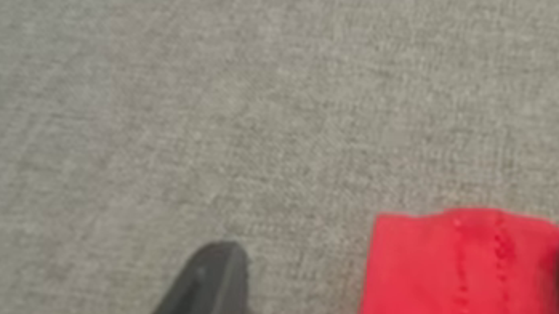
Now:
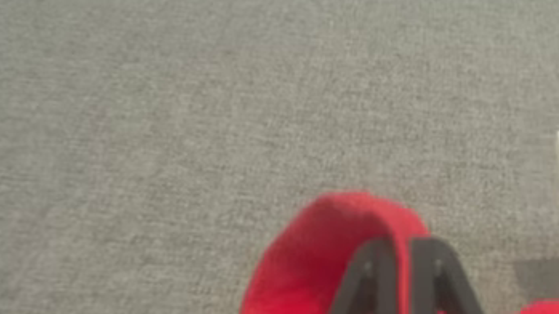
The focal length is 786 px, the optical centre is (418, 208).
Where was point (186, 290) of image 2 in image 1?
[283, 273]
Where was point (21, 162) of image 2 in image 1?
[75, 95]
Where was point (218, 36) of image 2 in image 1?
out of view
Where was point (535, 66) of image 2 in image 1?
out of view
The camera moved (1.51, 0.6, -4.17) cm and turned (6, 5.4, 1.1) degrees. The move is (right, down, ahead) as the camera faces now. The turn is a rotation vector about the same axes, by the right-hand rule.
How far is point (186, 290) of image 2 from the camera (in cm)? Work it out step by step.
Same point in image 1: (283, 273)
Lens distortion: small
Corrected for the turn = (283, 273) rotated by (-6, -5.4, -1.1) degrees = (205, 363)
Parallax in y = 363 - 290 = 73 px
Pixels from centre = 363 - 208 = 155 px
Depth = (focal length × move down - pixels from centre × move ahead) / parallax = (786 × 0.6 - 155 × (-4.17)) / 73 = (471.6 - (-646.35)) / 73 = 1117.95 / 73 = 15.3 cm
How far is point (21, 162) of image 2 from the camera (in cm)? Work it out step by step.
Same point in image 1: (75, 95)
Lens distortion: small
Corrected for the turn = (75, 95) rotated by (-6, -5.4, -1.1) degrees = (-15, 182)
Parallax in x = -15 - 21 = -36 px
Pixels from centre = -15 - 418 = -433 px
Depth = (focal length × move right - pixels from centre × move ahead) / parallax = (786 × 1.51 - (-433) × (-4.17)) / (-36) = (1186.86 - 1805.61) / (-36) = -618.75 / (-36) = 17.2 cm
